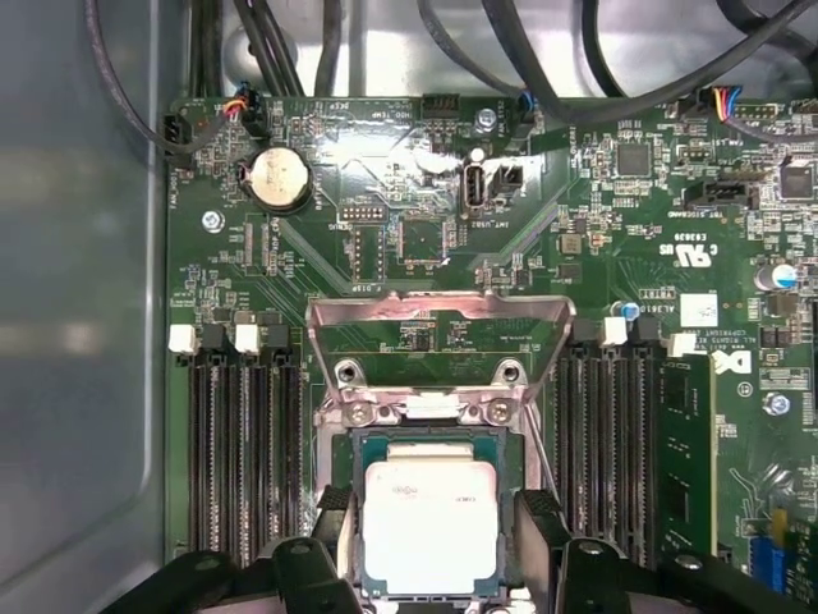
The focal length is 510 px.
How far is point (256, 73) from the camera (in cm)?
19.3
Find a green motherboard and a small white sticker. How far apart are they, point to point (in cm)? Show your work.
Green motherboard: pixel (669, 223), depth ≈ 17.8 cm
Small white sticker: pixel (697, 307), depth ≈ 17.7 cm
Offset in the image plane ≈ 3.1 cm
Depth offset = 17.8 - 17.7 = 0.1 cm
Total distance = √(offset in the image plane² + depth offset²) = √(3.1² + 0.1²) = 3.1 cm
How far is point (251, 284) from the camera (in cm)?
17.6
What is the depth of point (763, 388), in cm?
17.6
